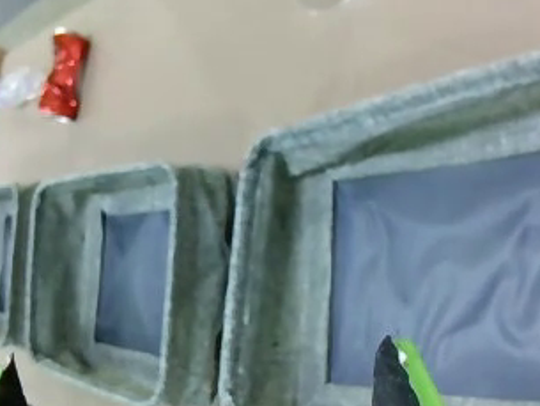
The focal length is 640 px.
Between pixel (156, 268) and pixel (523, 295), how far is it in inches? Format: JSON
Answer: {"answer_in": 15.9}
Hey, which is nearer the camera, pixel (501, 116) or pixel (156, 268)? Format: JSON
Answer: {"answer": "pixel (501, 116)"}
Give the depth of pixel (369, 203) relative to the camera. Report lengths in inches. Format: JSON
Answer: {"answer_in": 19.0}
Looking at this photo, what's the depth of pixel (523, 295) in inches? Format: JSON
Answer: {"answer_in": 15.1}
